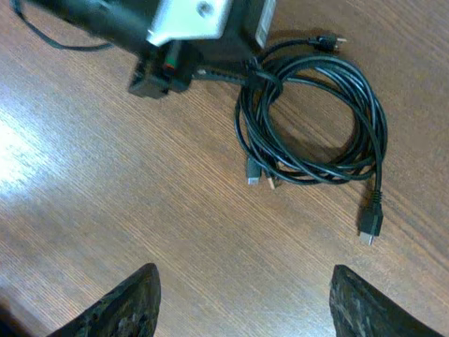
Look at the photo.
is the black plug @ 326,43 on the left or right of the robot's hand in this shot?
Right.
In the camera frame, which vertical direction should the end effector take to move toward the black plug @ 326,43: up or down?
Up.
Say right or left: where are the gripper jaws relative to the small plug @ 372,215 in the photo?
Left.
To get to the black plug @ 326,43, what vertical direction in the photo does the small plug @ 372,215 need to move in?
Up.
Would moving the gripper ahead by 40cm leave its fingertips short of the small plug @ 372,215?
No.
